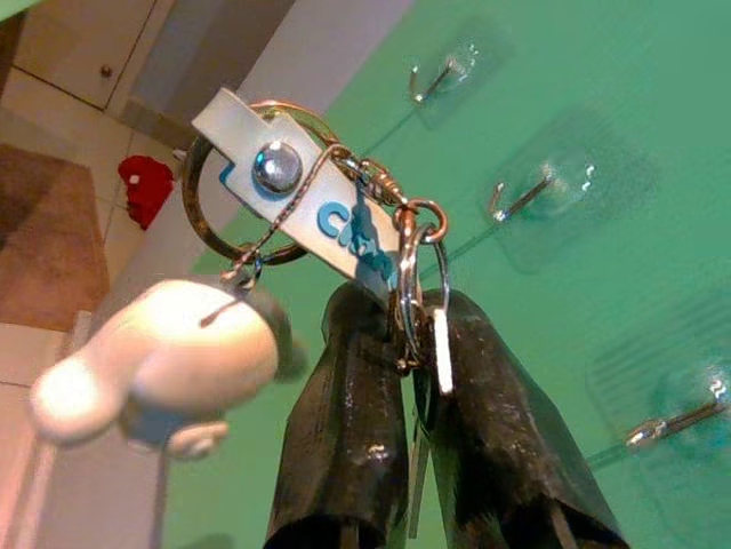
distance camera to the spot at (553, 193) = 170 mm
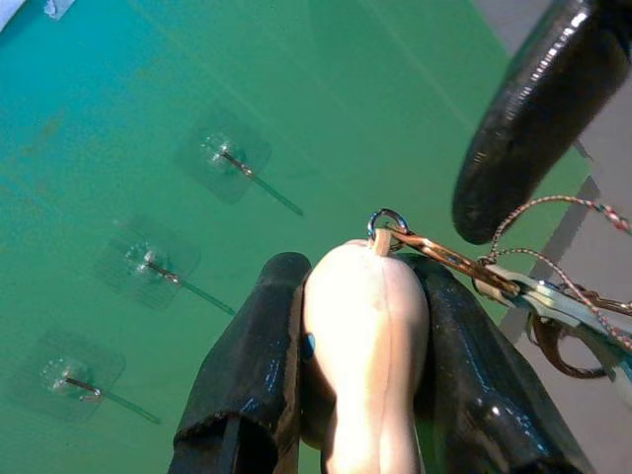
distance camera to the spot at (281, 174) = 311 mm
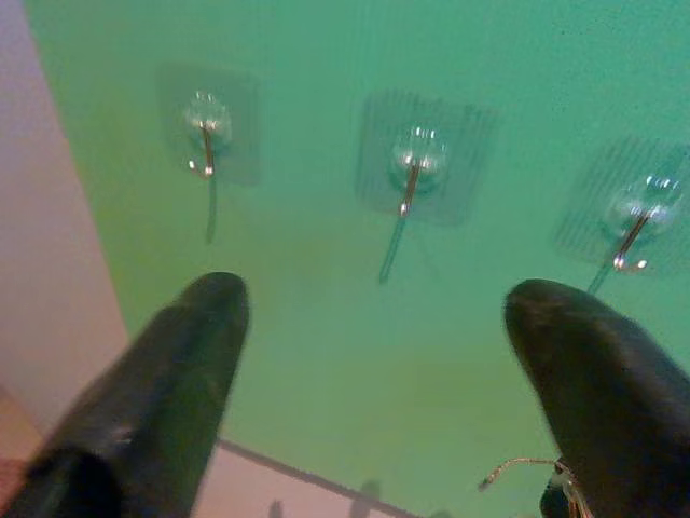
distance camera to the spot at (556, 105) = 160 mm
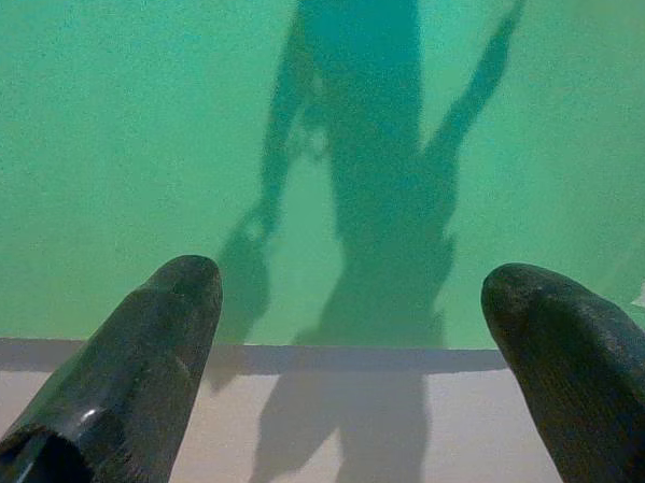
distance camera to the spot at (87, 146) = 233 mm
